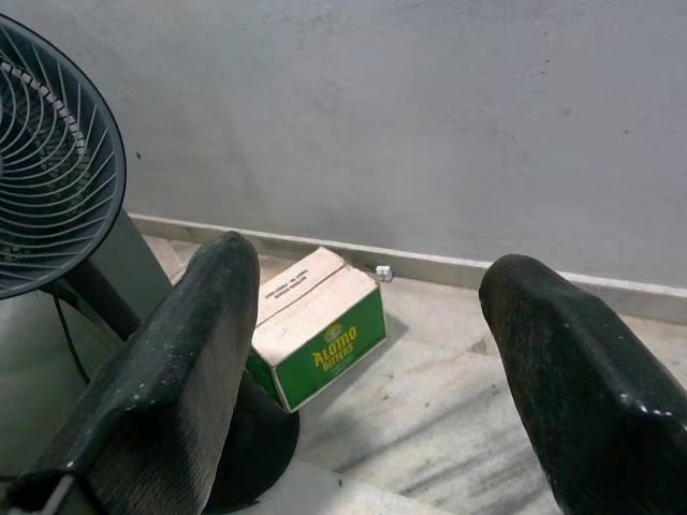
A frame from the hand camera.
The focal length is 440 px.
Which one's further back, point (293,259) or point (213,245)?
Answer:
point (293,259)
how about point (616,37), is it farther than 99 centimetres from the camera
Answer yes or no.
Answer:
no
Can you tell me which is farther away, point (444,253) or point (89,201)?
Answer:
point (444,253)
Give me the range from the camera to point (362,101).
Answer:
approx. 83.2 centimetres
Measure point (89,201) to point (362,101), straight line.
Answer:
approx. 55.3 centimetres
